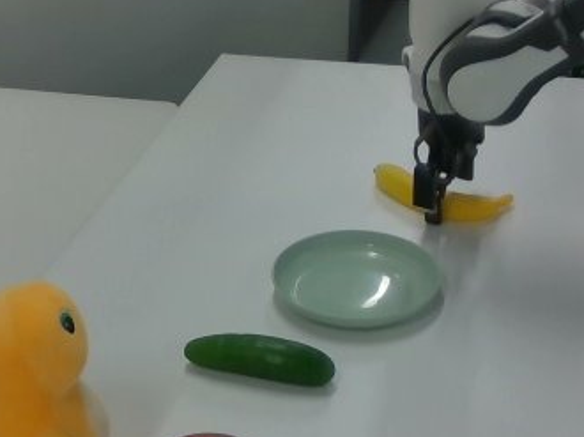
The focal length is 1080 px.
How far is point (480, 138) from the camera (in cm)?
141.7
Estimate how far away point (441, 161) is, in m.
1.340
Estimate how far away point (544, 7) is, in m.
1.146
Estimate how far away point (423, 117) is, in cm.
131.6
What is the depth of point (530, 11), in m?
1.140
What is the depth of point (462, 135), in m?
1.312
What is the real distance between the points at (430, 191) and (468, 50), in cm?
25.2
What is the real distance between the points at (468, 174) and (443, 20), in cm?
30.1
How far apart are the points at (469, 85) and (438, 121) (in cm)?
18.9
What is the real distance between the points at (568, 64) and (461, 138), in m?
0.255
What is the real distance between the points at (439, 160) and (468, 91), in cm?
21.7
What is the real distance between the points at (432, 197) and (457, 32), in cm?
22.0
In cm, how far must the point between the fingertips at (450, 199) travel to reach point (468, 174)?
4.5
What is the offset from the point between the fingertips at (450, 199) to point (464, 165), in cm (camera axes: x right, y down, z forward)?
2.0, -4.5, 0.3
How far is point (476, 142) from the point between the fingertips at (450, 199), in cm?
8.0
